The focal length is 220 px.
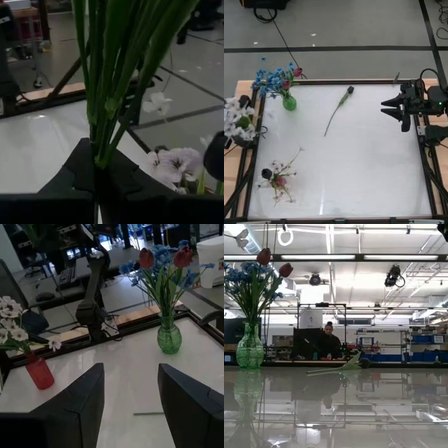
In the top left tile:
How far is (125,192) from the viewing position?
6.3 cm

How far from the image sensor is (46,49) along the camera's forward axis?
13.675 ft

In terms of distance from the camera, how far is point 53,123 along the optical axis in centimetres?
78.6

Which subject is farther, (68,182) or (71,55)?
(71,55)

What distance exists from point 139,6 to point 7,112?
853mm

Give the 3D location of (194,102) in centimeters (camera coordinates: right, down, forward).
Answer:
(92.2, -10.7, 267.0)

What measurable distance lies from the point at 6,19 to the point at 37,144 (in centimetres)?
38.1

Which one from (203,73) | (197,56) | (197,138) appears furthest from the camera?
(197,56)

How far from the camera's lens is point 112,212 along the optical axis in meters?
0.076

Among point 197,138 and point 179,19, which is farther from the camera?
point 197,138

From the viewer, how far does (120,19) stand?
7.0 centimetres

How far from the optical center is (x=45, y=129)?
753 mm

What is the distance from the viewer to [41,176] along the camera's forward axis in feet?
1.901

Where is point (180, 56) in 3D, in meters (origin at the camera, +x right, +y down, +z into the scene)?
(1.129, -0.936, 3.918)

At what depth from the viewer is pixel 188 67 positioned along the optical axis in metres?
3.504

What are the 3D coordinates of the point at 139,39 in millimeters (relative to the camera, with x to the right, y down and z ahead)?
(8, -23, 73)

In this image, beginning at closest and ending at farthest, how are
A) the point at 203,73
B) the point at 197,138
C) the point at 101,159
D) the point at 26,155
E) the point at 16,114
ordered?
1. the point at 101,159
2. the point at 26,155
3. the point at 16,114
4. the point at 197,138
5. the point at 203,73

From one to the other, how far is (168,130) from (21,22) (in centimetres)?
227.7

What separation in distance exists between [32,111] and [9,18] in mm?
423

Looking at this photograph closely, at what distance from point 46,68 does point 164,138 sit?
2238 mm

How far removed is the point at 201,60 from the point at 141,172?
4.026 m

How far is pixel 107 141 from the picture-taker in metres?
0.089

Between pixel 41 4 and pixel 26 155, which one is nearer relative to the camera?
pixel 26 155
